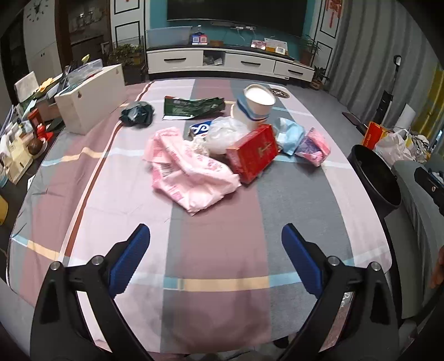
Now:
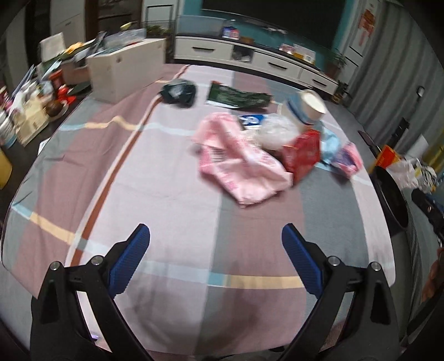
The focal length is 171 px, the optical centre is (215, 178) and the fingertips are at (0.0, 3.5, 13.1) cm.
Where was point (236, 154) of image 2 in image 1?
[178, 167]
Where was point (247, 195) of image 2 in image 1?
[192, 203]
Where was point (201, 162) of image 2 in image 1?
[154, 177]
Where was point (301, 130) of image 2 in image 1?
[251, 127]
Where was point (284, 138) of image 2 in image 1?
[230, 140]
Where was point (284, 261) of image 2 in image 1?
[238, 263]
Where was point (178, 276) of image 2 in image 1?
[137, 282]
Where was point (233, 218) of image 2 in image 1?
[184, 226]
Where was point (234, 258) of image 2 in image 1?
[186, 263]
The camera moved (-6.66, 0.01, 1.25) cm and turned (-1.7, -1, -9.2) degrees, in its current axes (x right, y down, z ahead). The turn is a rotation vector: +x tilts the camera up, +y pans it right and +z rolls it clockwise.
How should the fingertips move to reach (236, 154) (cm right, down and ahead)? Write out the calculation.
In image 1: (178, 167)
Lens distortion: small
Corrected for the turn = (178, 167) rotated by (1.7, 1, 9.2) degrees = (184, 156)
Shift in x = 184 − 236 = -52 px
Pixels from centre = 184 − 215 = -31 px
Depth = (focal length × move right − pixels from centre × move ahead) / shift = (171 × (-6.66) − (-31) × 1.25) / (-52) = (-1138.86 − (-38.75)) / (-52) = -1100.11 / (-52) = 21.2 cm
Right of the camera = (x − centre x) × depth / focal length = (236 − 215) × 21.2 / 171 = 2.6 cm
Down from the camera = (y − centre y) × depth / focal length = (154 − 178) × 21.2 / 171 = -3.0 cm
Offset = (right, down, depth) − fingertips = (2.6, -3.0, 21.2) − (0.0, 3.5, 13.1) = (2.6, -6.5, 8.1) cm
Would the fingertips close on that exact spot? no
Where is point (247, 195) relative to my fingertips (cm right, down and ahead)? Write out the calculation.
In image 1: (192, 203)
Lens distortion: small
Corrected for the turn = (192, 203) rotated by (1.7, 1, 9.2) degrees = (192, 194)
Shift in x = 192 − 247 = -55 px
Pixels from centre = 192 − 215 = -23 px
Depth = (focal length × move right − pixels from centre × move ahead) / shift = (171 × (-6.66) − (-23) × 1.25) / (-55) = (-1138.86 − (-28.75)) / (-55) = -1110.11 / (-55) = 20.2 cm
Right of the camera = (x − centre x) × depth / focal length = (247 − 215) × 20.2 / 171 = 3.8 cm
Down from the camera = (y − centre y) × depth / focal length = (195 − 178) × 20.2 / 171 = 2.0 cm
Offset = (right, down, depth) − fingertips = (3.8, 2.0, 20.2) − (0.0, 3.5, 13.1) = (3.8, -1.5, 7.1) cm
Would the fingertips close on that exact spot? no
